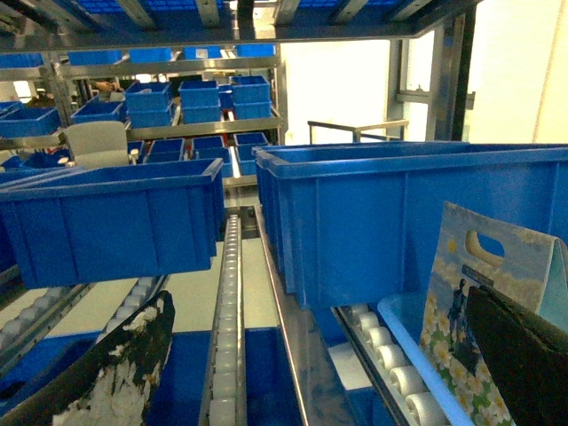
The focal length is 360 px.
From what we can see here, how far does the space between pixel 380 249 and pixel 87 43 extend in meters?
0.83

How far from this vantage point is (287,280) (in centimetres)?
42.4

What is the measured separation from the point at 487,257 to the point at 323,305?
0.20 m

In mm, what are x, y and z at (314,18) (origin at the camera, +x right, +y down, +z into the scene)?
(55, -492, 868)

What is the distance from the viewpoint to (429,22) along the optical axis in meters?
0.85

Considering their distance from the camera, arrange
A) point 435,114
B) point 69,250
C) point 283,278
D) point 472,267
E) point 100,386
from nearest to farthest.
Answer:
1. point 100,386
2. point 472,267
3. point 283,278
4. point 69,250
5. point 435,114

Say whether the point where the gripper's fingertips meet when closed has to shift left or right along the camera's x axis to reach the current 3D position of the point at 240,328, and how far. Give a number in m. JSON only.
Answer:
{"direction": "left", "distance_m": 0.074}

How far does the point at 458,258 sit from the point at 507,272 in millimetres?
54

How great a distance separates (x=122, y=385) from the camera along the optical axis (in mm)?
74

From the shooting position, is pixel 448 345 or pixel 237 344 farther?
pixel 237 344

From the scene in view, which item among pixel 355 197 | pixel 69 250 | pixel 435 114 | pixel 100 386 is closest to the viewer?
pixel 100 386

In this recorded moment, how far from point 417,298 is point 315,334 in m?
0.14

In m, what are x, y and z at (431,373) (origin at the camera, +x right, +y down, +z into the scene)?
(0.111, 0.121, 0.282)

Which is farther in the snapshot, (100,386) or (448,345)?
(448,345)

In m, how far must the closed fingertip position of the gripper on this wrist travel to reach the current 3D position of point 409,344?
0.26

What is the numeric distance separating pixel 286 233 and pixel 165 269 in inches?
12.36

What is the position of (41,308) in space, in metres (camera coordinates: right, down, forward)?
(-0.378, 0.134, 0.537)

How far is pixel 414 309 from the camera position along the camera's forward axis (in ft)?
1.36

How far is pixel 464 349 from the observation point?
28.1 cm

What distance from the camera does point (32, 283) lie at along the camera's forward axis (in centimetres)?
58.6

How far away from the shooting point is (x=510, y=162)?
0.40 meters

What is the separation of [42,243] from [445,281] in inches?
23.50

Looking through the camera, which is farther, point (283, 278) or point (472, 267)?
point (283, 278)

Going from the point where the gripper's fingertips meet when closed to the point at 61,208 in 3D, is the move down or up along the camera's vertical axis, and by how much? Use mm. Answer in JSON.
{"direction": "up", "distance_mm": 42}

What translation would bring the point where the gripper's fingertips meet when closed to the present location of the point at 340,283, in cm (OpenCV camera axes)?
(4.6, 5.0, 31.0)

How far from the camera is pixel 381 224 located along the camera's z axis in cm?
39.7

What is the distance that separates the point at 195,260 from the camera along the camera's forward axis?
0.63 metres
